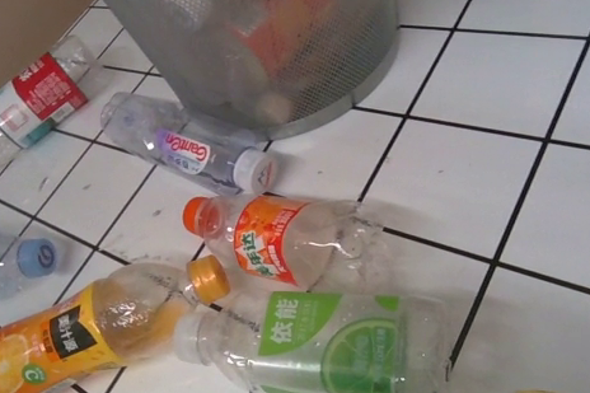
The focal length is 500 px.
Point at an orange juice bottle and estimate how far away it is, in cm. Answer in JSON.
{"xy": [120, 319], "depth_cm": 32.5}
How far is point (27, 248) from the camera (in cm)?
40.6
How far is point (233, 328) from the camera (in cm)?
29.0
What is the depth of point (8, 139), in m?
0.535
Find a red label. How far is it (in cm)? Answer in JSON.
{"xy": [46, 87], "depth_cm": 52.1}
